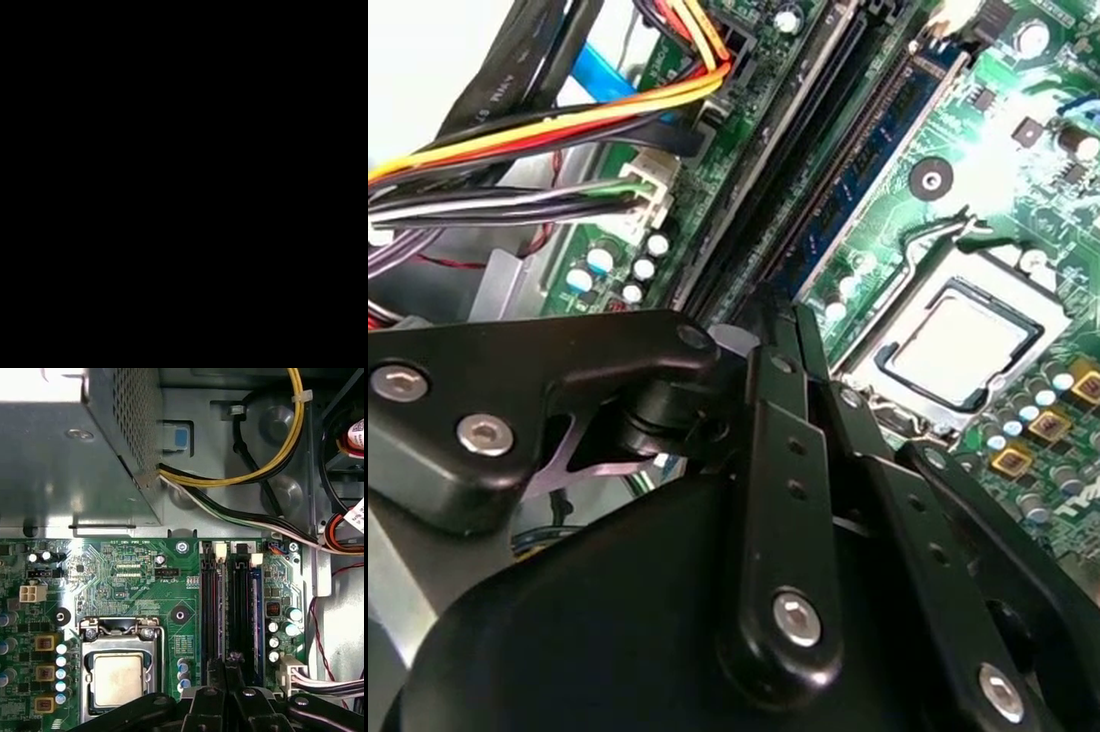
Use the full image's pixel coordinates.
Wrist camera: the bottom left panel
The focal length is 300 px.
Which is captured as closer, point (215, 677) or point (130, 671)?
point (215, 677)

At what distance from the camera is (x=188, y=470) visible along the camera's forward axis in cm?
21.1

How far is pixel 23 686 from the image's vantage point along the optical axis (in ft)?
0.627

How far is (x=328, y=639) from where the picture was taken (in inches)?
7.96

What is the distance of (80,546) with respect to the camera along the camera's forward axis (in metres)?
0.198

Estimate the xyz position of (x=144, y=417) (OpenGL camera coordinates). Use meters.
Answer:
(-0.016, 0.056, -0.129)

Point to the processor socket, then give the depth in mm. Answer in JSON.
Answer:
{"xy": [117, 674], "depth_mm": 185}

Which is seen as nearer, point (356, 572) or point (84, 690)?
point (84, 690)

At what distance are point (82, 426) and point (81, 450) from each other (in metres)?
0.015

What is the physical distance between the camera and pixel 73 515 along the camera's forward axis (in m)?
0.169

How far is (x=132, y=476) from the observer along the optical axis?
102 millimetres

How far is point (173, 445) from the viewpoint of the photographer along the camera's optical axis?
0.696ft

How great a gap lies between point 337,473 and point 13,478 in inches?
7.62

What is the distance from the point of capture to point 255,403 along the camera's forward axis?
0.697ft

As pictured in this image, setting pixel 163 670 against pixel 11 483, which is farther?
pixel 163 670

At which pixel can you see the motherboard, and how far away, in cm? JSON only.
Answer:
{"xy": [138, 573], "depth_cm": 19.6}

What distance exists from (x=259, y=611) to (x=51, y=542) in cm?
13.7

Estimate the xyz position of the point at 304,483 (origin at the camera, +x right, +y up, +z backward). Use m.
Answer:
(0.087, 0.048, -0.207)

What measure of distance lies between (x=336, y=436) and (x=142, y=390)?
0.361 feet
